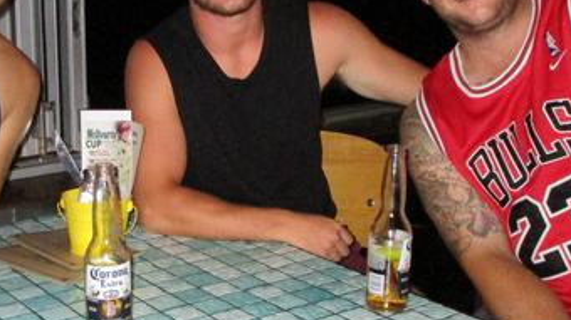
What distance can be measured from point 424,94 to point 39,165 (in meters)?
2.02

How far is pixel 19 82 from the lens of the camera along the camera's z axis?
172 cm

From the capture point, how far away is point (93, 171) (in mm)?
1255

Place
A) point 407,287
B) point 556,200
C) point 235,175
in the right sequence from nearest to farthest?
1. point 407,287
2. point 556,200
3. point 235,175

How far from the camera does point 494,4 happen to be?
1.72m

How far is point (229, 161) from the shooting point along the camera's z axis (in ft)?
6.68

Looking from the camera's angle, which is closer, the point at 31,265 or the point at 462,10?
the point at 31,265

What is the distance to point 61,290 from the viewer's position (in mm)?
1368

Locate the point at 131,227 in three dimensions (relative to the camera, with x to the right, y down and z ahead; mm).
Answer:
(-378, 165, 1727)

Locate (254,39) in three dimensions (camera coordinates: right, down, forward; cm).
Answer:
(-9, -36, 210)

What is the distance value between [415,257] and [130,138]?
1703 millimetres

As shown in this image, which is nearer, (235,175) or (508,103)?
(508,103)

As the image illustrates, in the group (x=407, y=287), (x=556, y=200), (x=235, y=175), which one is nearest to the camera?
(x=407, y=287)

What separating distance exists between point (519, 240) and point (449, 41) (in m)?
11.5

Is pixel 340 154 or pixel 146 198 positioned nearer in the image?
pixel 146 198

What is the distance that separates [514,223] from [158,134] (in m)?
0.95

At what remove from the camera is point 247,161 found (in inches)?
81.1

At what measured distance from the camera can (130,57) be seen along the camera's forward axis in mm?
2075

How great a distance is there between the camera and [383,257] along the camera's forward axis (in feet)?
4.24

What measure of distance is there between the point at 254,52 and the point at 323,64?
8.8 inches

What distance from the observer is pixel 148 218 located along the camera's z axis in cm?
174

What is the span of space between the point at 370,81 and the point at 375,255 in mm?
1002

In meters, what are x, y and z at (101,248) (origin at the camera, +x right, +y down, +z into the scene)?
(-0.32, 0.16, 1.23)
